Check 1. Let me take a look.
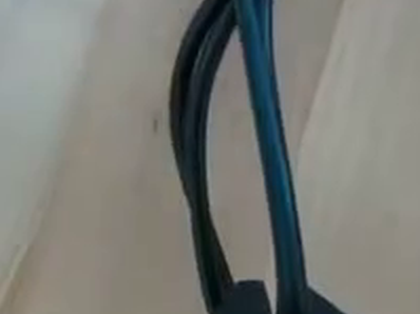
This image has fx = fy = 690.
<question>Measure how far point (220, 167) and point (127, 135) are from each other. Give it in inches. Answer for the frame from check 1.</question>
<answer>0.8 in</answer>
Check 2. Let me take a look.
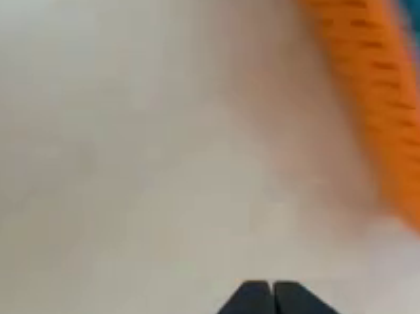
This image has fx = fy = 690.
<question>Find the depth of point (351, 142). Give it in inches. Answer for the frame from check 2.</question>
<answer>10.1 in</answer>
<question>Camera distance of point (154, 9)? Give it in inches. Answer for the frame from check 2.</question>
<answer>8.6 in</answer>
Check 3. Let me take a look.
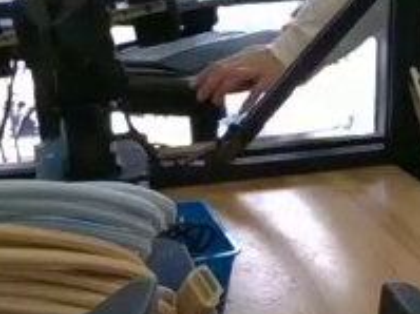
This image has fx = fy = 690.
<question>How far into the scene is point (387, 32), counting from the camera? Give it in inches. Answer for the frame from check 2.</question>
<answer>8.0 in</answer>
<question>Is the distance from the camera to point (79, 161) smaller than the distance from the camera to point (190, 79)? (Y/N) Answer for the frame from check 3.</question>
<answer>Y</answer>
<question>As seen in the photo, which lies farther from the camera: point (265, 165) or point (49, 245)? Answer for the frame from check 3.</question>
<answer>point (265, 165)</answer>
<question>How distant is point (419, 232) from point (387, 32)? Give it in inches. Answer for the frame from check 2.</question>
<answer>3.7 in</answer>
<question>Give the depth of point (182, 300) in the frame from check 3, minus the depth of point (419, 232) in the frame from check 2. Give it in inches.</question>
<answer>2.2 in</answer>
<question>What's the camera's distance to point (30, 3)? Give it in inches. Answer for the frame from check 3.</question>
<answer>21.6 in</answer>
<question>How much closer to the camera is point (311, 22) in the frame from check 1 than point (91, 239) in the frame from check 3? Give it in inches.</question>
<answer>5.8 in</answer>
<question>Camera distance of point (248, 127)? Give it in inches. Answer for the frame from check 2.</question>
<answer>9.3 in</answer>
